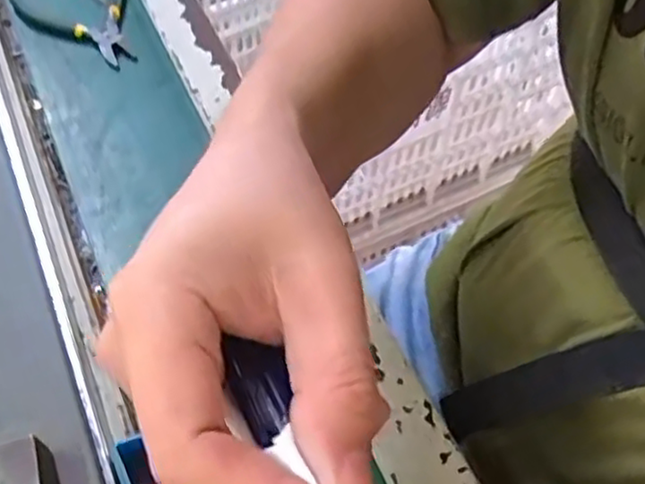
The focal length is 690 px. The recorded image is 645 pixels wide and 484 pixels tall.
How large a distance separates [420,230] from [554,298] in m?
0.613

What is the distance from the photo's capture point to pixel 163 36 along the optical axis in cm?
52.3

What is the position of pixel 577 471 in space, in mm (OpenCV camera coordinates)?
(122, 114, 352)

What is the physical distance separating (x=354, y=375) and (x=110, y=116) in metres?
0.371

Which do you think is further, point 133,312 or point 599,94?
point 599,94

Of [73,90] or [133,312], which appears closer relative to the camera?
[133,312]

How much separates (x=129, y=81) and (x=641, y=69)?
33.8cm

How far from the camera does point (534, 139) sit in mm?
980

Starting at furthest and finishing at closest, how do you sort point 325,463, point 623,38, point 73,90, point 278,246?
point 73,90
point 623,38
point 278,246
point 325,463

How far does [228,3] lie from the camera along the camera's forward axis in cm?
100.0

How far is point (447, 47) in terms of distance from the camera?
0.363 m

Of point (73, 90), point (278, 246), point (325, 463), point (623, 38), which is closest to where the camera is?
point (325, 463)

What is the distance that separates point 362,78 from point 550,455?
0.210 metres

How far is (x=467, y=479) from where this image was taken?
1.121 ft

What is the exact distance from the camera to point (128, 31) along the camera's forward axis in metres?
0.521

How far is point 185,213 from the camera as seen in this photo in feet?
0.601

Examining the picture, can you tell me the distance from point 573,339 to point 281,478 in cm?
23.7

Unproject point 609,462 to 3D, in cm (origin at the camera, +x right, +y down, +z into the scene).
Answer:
(13.2, 10.4, 34.0)

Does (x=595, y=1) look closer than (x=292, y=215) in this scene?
No

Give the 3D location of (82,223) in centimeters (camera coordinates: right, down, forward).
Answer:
(-15.7, -1.2, 43.5)

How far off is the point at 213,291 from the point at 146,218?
28.3 cm

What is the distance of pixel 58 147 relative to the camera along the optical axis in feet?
1.546

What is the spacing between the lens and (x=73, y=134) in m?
0.474
